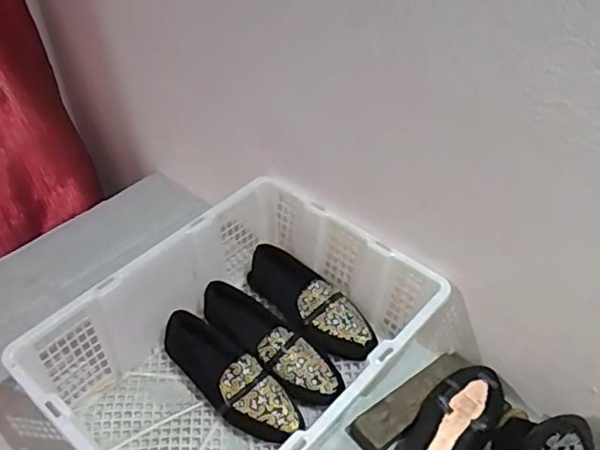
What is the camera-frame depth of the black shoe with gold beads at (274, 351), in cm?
86.4
